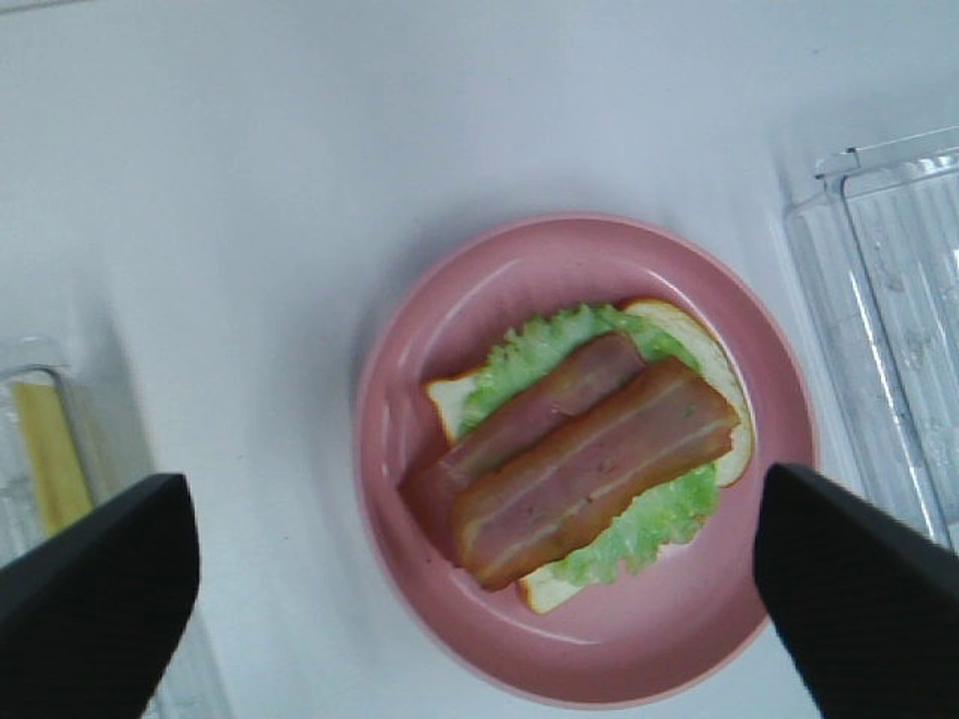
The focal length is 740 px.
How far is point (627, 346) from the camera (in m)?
0.323
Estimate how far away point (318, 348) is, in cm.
33.1
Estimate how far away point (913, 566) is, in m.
0.086
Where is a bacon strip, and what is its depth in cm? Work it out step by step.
Location: (544, 505)
Edges: (459, 560), (715, 392)
Size in pixels = √((715 - 459)² + (560 - 392)²) = 306 px
Actual size ≈ 13.3 cm
Depth = focal length · actual size / size in pixels = 740 · 13.3 / 306 = 32.2 cm
